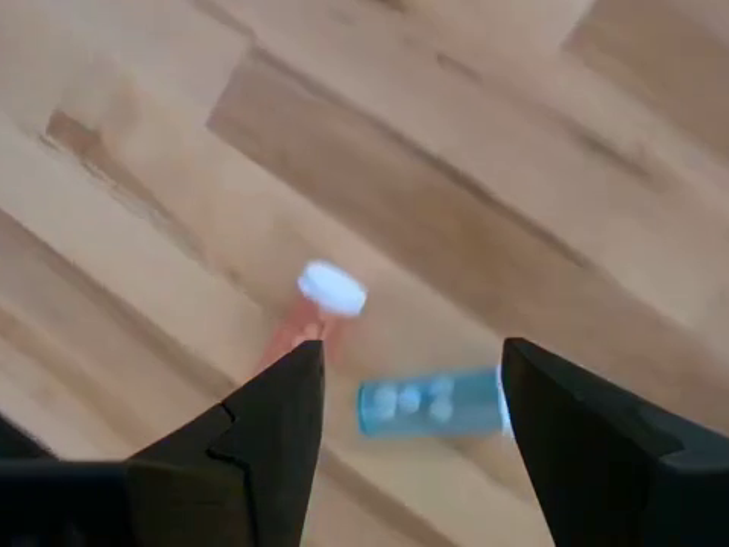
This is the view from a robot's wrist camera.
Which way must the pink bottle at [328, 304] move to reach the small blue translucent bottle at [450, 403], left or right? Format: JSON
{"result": "right"}
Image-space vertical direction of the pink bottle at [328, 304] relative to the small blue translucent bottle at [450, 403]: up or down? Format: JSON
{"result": "up"}
